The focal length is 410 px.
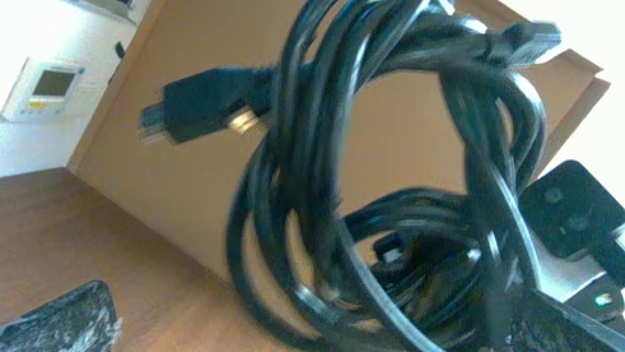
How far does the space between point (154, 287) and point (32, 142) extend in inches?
15.01

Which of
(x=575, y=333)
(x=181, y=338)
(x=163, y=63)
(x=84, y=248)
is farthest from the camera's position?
(x=163, y=63)

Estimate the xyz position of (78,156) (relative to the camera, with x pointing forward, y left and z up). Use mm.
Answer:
(974, 548, 47)

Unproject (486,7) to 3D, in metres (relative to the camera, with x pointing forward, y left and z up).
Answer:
(0.739, -0.321, 0.310)

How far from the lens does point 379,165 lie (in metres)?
0.851

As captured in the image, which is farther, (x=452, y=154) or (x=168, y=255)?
(x=168, y=255)

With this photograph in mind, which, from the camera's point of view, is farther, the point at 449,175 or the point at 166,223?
the point at 166,223

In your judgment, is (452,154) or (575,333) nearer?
(575,333)

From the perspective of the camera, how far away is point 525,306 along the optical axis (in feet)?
0.306

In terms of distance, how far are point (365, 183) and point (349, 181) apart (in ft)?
0.114

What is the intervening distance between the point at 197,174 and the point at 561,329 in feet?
2.963

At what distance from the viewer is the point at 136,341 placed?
2.147 feet

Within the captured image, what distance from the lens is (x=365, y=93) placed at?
2.743 feet

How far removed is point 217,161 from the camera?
0.916 m

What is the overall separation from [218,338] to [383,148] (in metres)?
0.480

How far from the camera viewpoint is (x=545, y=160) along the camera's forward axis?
2.550 ft

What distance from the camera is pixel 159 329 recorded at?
703mm

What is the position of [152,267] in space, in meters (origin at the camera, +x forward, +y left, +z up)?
(0.839, 0.321, -0.182)

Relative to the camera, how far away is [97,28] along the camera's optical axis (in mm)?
795

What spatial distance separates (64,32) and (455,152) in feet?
2.478

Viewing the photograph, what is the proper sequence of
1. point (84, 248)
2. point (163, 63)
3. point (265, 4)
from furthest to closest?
point (163, 63) > point (265, 4) > point (84, 248)

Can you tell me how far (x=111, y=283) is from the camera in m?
0.732

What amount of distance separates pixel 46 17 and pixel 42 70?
0.317 ft
